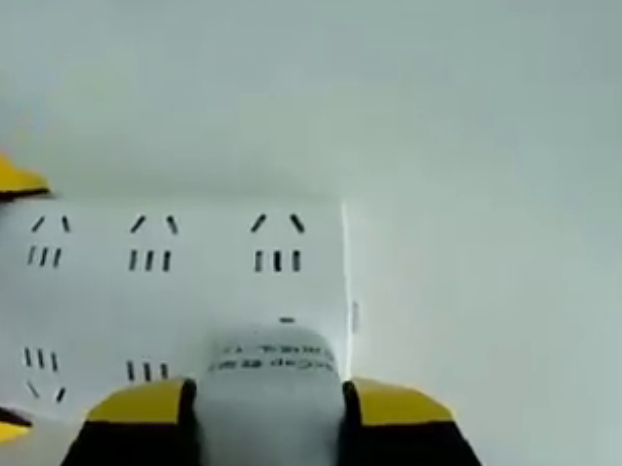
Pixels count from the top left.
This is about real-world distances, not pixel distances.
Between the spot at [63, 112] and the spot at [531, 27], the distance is 26.1 cm.
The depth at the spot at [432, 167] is 18.5 cm.
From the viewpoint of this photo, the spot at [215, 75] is 18.9 cm away.
